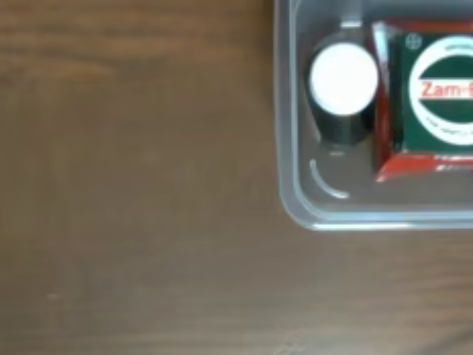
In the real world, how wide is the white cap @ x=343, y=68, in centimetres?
3.0 cm.
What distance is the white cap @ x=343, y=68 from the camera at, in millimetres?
287 mm.
